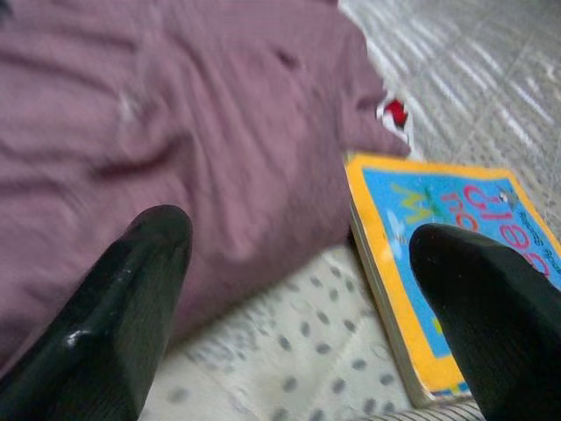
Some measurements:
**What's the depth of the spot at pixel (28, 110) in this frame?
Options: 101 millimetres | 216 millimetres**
216 millimetres

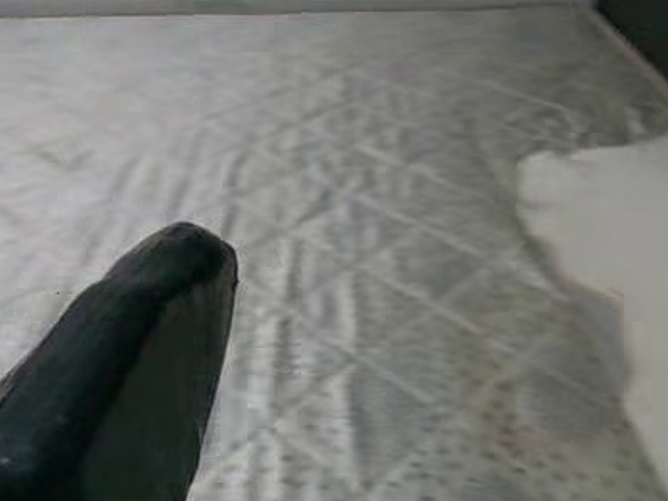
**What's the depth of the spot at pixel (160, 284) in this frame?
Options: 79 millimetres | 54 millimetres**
79 millimetres

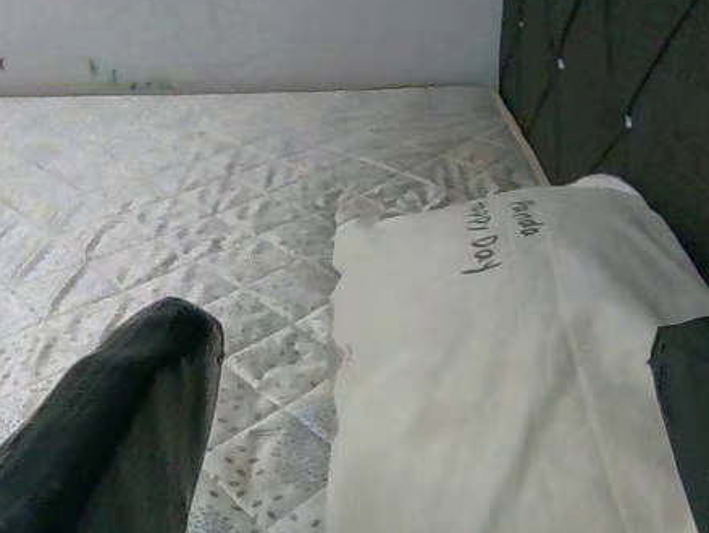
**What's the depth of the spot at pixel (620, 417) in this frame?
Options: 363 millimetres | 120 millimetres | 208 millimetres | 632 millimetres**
363 millimetres

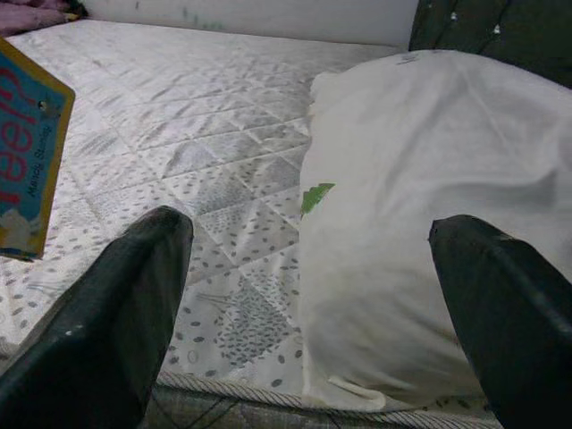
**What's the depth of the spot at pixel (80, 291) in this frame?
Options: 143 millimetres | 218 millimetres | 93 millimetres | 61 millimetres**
61 millimetres

